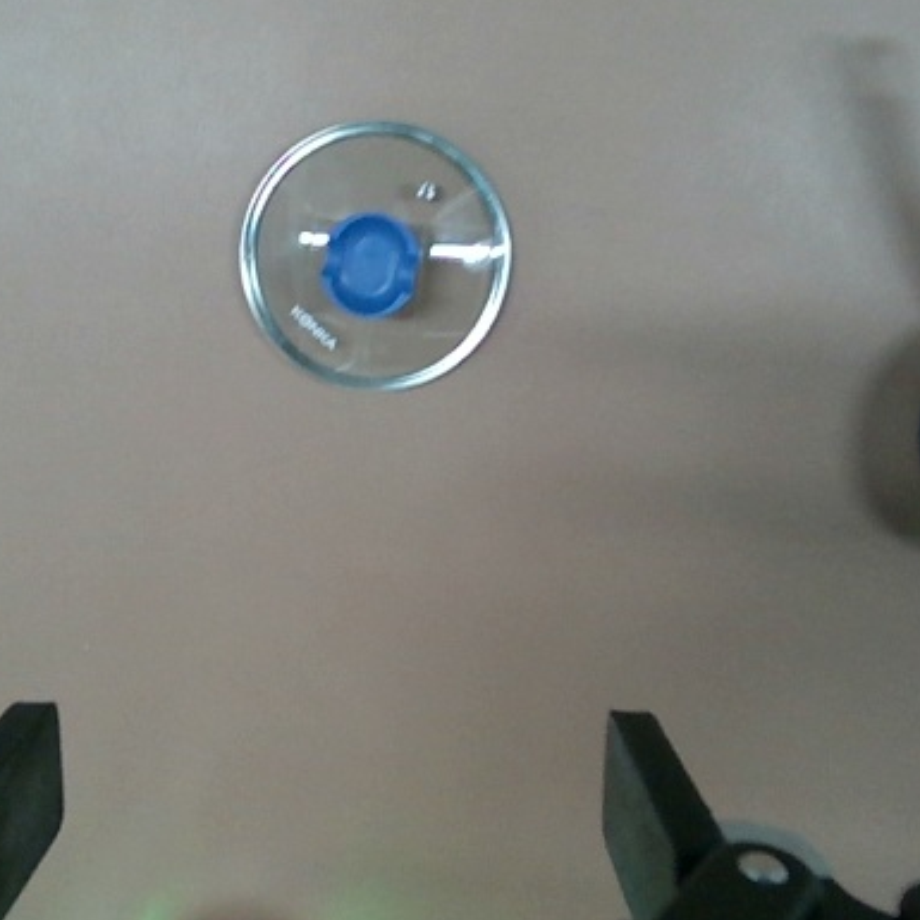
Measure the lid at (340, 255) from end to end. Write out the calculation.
True span ≈ 17.3 cm
Opposite edges: (242, 255), (510, 255)
Span in the image = 510 − 242 = 268 px
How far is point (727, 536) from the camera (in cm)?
63.6
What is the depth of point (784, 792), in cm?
67.7
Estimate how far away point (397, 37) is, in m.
0.571
